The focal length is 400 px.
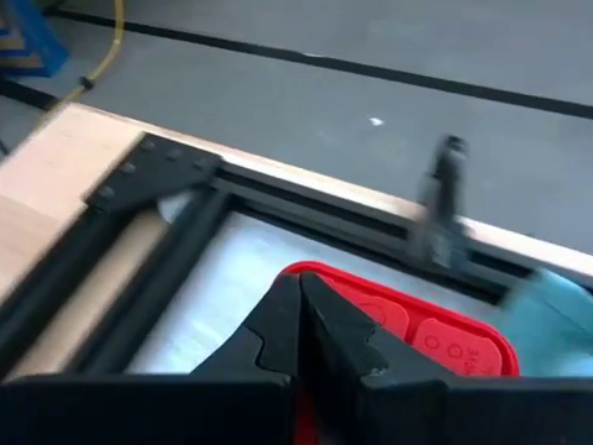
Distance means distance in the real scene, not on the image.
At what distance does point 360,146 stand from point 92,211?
1.180 metres

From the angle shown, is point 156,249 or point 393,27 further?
point 393,27

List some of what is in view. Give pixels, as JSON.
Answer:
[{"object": "red spice box", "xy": [413, 334]}]

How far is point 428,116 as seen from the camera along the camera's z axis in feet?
4.540

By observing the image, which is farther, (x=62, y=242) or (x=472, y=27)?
(x=472, y=27)

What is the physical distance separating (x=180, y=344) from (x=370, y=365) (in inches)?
5.43

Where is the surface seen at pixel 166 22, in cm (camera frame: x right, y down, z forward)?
(-62.9, -96.1, 188.1)

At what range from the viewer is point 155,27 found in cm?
187.6

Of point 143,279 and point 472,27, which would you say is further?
point 472,27

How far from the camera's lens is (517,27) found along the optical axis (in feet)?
5.324

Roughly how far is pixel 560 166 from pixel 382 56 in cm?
74.7

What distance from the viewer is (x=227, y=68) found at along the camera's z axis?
1611mm

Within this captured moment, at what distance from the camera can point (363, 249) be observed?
0.205 meters

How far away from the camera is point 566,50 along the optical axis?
4.994ft

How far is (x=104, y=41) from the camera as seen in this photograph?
5.927 feet

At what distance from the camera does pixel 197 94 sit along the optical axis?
1.532 m

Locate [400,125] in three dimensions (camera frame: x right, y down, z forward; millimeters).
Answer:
(344, -324, 1367)

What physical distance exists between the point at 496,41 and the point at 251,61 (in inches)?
37.23
